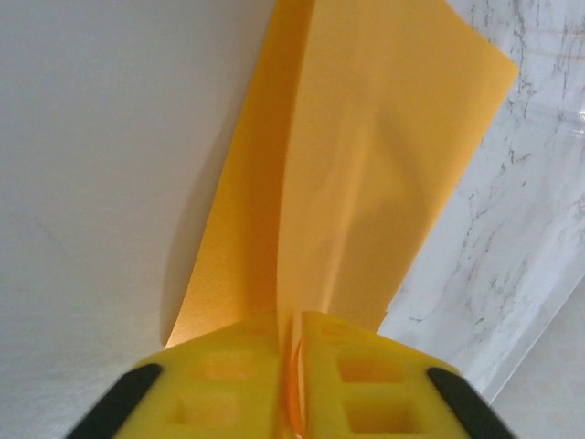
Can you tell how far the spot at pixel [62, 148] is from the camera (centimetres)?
Roughly 5.5 centimetres.

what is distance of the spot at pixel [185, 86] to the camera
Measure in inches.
It's roughly 2.5 inches from the lens.

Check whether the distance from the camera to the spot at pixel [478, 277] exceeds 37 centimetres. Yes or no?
no

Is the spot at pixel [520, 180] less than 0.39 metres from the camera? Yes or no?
yes

